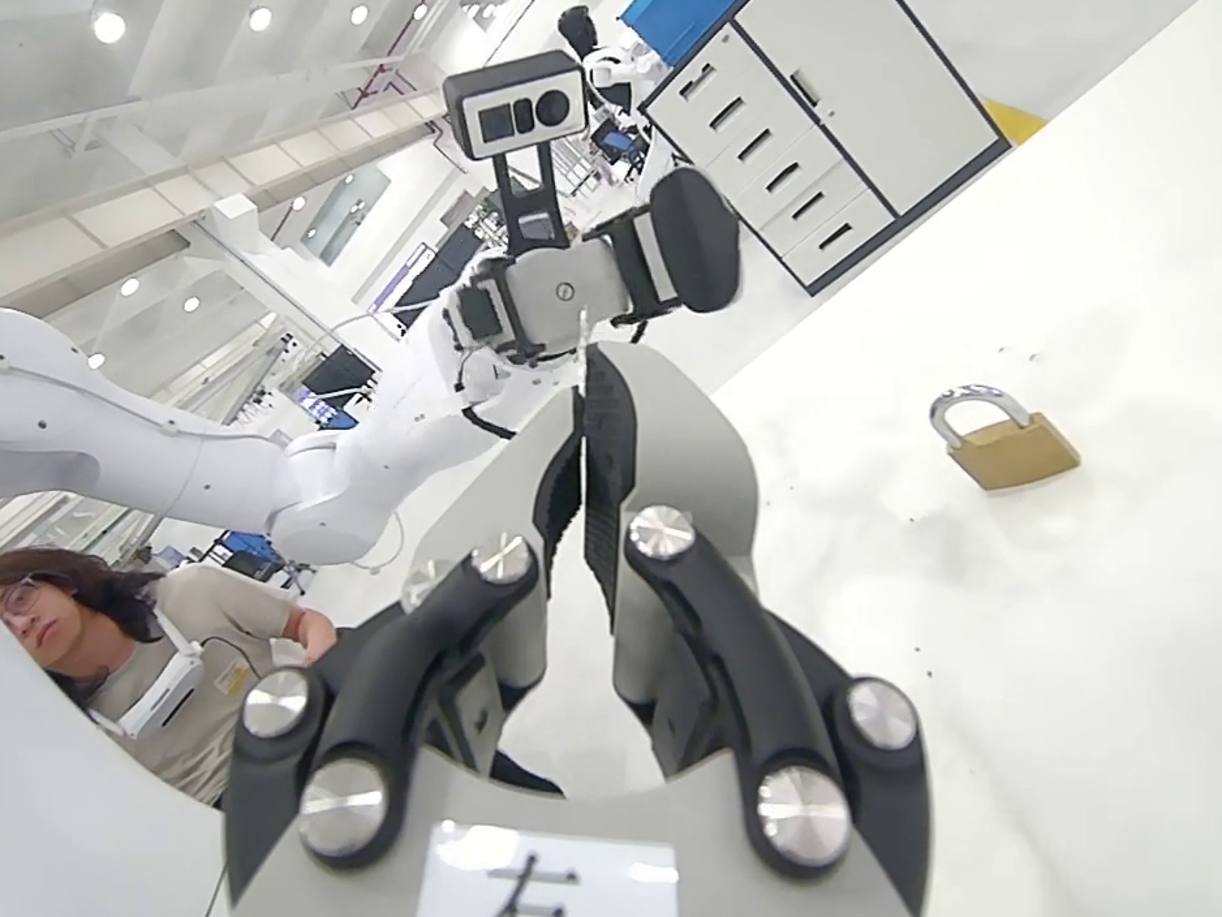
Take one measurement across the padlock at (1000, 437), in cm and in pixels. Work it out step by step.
Actual span ≈ 4.1 cm
Edges: (967, 473), (1027, 410)
Span in pixels = sqrt((1027 - 967)^2 + (473 - 410)^2) = 87 px
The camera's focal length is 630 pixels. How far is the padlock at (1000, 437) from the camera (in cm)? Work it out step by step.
Distance = focal length * actual span / span in pixels = 630 * 4.1 / 87 = 29.7 cm
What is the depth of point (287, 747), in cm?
6.6
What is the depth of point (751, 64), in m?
1.79
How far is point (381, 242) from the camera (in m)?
5.49
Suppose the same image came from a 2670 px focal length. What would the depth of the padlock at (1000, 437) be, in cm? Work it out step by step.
Distance = focal length * actual span / span in pixels = 2670 * 4.1 / 87 = 125.8 cm
